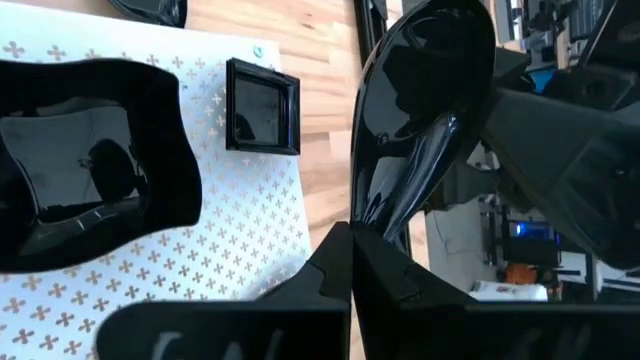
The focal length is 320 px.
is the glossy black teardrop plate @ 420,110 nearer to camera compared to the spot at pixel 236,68 yep
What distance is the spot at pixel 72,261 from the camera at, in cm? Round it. Roughly 14 centimeters from the viewpoint.
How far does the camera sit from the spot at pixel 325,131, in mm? Approximately 519 millimeters.
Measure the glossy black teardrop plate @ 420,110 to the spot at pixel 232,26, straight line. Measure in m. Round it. The distance is about 0.35 meters.
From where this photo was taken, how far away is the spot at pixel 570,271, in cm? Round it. Looks like 326 centimeters.
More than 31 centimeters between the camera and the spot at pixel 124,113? nope
